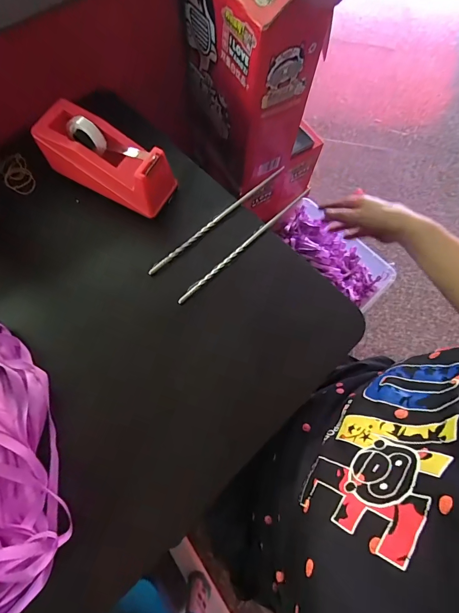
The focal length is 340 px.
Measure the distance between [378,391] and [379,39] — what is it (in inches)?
89.47

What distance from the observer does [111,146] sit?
1.280ft

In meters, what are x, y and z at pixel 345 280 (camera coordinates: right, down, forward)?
(0.271, -0.060, 0.799)

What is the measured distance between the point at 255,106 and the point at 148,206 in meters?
0.228

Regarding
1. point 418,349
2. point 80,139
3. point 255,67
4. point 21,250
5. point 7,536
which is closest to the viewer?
point 7,536

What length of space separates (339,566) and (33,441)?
280 millimetres

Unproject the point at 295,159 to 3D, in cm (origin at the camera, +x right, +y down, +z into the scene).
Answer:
(13.7, -30.3, 70.7)

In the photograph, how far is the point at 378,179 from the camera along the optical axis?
1.483 meters

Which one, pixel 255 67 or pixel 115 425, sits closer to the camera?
pixel 255 67

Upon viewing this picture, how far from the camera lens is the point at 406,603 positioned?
161 mm

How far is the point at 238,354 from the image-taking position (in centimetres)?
53.3

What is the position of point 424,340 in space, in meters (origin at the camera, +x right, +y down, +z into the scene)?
(0.698, 0.121, 1.223)

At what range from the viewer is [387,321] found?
124.5cm

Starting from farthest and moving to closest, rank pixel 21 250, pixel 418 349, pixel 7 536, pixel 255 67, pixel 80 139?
pixel 418 349 > pixel 21 250 > pixel 255 67 > pixel 80 139 > pixel 7 536

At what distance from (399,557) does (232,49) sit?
0.539 meters

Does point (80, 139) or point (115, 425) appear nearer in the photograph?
point (80, 139)

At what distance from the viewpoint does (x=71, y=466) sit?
1.552 feet

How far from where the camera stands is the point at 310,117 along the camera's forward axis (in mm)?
1488

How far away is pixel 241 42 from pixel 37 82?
290 millimetres

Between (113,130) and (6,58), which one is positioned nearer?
(113,130)

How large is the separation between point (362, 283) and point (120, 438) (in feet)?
2.031

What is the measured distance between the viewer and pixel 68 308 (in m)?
0.499

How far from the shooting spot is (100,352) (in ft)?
1.694
